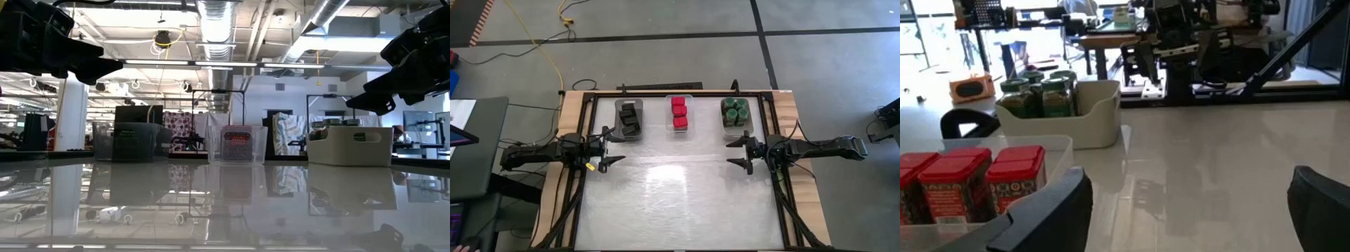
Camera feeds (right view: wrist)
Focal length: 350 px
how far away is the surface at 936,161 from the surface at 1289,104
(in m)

0.495 metres.

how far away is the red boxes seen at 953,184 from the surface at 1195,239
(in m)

0.216 metres.

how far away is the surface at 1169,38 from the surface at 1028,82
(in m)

0.233 metres.

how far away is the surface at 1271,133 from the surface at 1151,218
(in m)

0.230 metres.

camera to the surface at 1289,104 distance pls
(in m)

0.550 metres.

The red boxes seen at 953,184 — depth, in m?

0.321 metres.

